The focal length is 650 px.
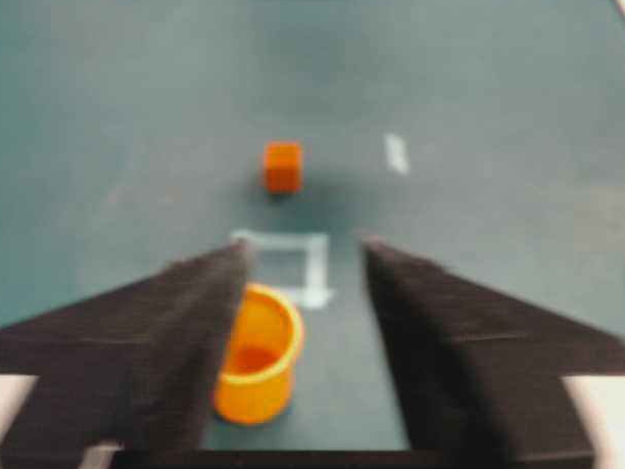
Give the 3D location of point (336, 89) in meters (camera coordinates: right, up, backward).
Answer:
(0.021, 0.125, -0.561)

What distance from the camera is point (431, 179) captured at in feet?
1.610

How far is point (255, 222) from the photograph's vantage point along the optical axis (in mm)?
458

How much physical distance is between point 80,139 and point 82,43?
139 mm

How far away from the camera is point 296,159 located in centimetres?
45.6

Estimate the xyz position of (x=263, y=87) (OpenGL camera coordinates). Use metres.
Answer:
(-0.042, 0.127, -0.561)

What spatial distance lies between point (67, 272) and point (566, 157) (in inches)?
14.93

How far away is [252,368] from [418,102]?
283 millimetres

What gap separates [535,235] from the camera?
457 millimetres

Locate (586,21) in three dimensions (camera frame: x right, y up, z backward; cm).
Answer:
(27.3, 21.2, -64.7)

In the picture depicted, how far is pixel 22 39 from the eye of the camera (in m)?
0.601

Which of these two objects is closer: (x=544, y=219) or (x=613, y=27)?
(x=544, y=219)

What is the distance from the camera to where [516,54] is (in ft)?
1.980

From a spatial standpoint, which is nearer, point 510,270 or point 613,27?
point 510,270

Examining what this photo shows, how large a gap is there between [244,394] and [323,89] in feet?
1.030

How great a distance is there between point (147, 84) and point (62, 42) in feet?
0.361

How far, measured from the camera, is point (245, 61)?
58.5cm

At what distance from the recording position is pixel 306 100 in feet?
1.805

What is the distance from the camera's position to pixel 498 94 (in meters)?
0.562

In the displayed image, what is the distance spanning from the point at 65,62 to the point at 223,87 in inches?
5.82
